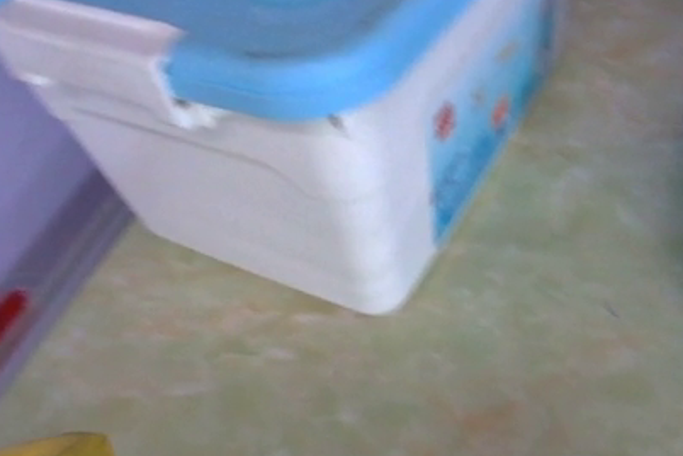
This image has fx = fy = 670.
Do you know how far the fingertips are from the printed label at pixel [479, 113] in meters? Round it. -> approximately 0.28 meters
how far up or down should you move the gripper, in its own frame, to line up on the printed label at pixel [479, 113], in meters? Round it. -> 0.06 meters down
